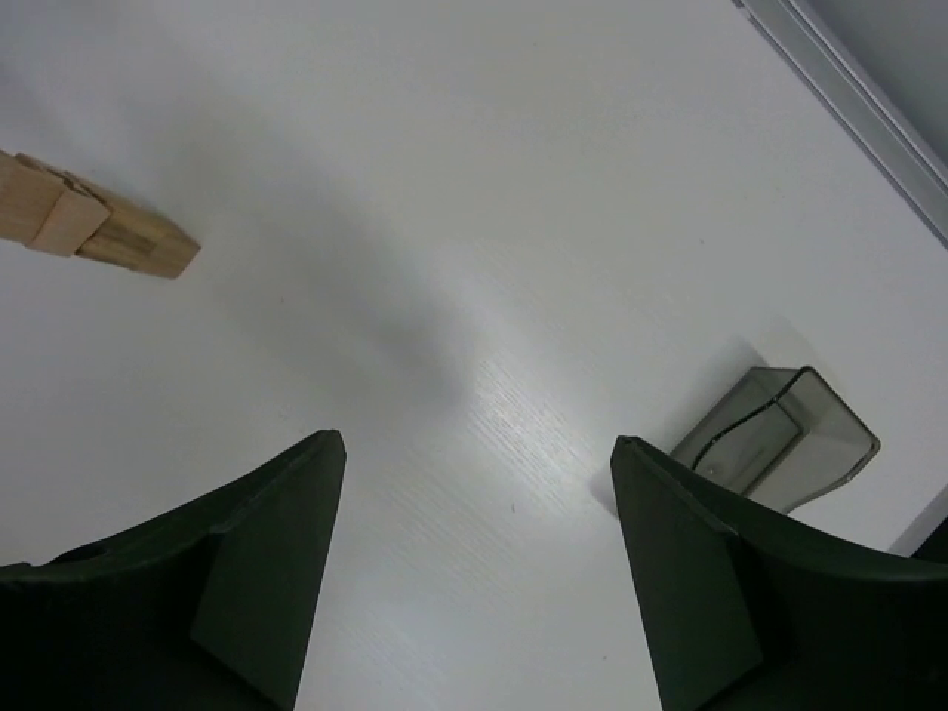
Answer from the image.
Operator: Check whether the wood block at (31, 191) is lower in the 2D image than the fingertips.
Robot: No.
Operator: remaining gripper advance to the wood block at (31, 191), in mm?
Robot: That'd be 122 mm.
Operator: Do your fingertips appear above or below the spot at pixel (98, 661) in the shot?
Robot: The fingertips appear above the spot at pixel (98, 661) in the shot.
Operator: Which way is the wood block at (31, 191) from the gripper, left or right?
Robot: That's left.
